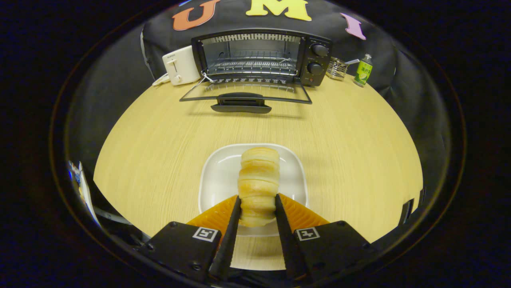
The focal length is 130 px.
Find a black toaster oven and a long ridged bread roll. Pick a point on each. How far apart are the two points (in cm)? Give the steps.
Black toaster oven: pixel (261, 56), depth ≈ 36.5 cm
Long ridged bread roll: pixel (258, 180), depth ≈ 12.8 cm
Offset in the image plane ≈ 43.0 cm
Depth offset = 36.5 − 12.8 = 23.7 cm
Straight-line distance = √(offset in the image plane² + depth offset²) = √(43.0² + 23.7²) = 49.1 cm
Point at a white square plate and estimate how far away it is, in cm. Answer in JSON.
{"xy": [217, 175], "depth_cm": 17.1}
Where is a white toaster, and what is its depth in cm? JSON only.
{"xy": [181, 65], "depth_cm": 25.1}
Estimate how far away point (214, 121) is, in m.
0.227
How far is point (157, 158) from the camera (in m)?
0.179
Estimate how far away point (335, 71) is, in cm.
33.3
